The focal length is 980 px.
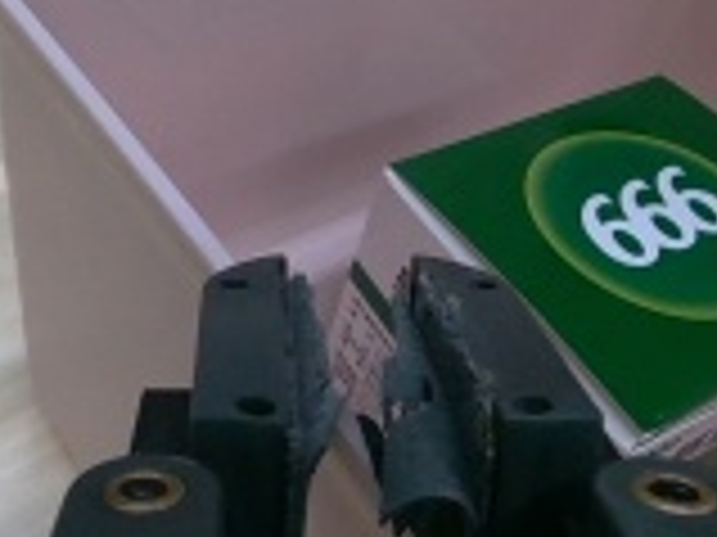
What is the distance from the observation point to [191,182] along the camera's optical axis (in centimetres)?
24.4

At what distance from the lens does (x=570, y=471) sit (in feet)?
0.257

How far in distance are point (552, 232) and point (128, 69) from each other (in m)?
0.095

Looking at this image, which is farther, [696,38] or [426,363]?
[696,38]

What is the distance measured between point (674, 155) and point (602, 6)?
0.295 ft

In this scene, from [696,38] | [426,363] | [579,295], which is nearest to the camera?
[426,363]

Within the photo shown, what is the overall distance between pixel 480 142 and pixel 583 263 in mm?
37

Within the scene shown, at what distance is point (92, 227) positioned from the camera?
0.153 metres

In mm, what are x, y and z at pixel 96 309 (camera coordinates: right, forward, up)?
(-47, 172, -7)

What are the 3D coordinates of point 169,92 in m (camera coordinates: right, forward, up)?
(-0.043, 0.220, 0.040)

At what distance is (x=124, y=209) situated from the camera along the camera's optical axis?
0.129 meters

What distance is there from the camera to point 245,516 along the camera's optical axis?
0.077m

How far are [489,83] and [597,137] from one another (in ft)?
0.249

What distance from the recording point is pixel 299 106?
0.252 m

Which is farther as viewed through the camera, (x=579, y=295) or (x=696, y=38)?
(x=696, y=38)

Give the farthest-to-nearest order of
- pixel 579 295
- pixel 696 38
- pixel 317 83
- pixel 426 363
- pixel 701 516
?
pixel 696 38 → pixel 317 83 → pixel 579 295 → pixel 426 363 → pixel 701 516

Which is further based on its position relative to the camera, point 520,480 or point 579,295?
point 579,295

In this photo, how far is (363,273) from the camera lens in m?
0.223

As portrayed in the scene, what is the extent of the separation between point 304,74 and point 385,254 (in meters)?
0.058

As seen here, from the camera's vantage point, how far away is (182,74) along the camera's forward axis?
0.720 ft

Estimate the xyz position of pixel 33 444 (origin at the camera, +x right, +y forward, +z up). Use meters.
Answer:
(-0.079, 0.232, -0.043)

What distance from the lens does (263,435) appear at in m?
0.076

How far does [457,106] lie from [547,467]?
223 mm
